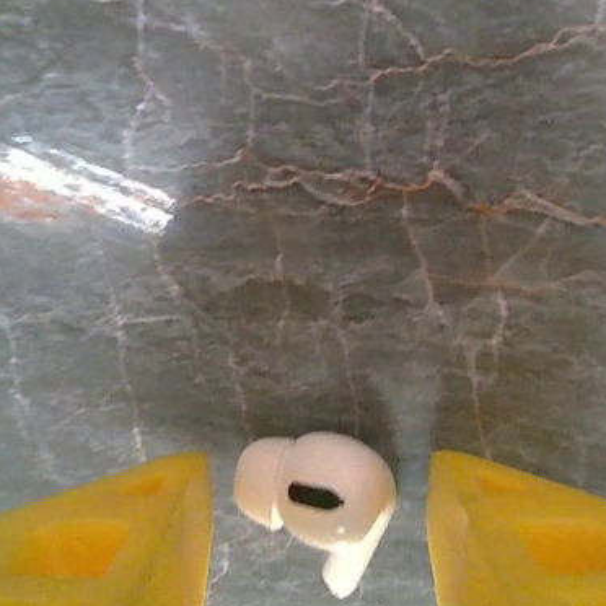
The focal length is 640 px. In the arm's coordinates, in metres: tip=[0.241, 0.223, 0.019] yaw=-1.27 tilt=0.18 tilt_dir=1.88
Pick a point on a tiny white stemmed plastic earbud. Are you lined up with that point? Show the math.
Tiny white stemmed plastic earbud: at (320, 484)
Going straight down, the gripper lands at: (320, 481)
Offset right in the image ≈ 0.002 m
Offset up in the image ≈ 0.006 m
Image right, in the arm's axes = (cos(yaw), sin(yaw)) = (cos(-1.27), sin(-1.27)) = (0.296, -0.955)
Image up, in the arm's axes = (-sin(yaw), cos(yaw)) = (0.955, 0.296)
Move = offset right × image right + offset up × image up = 0.002 × (0.296, -0.955) + 0.006 × (0.955, 0.296) = (0.006, 0.000) m
New position = tip + move = (0.241, 0.223) + (0.006, 0.000) = (0.247, 0.223) m
Length of the move = √(0.006² + 0.000²) = 0.006 m
Lined up (within 0.02 m)? 0.006 < 0.02, so yes
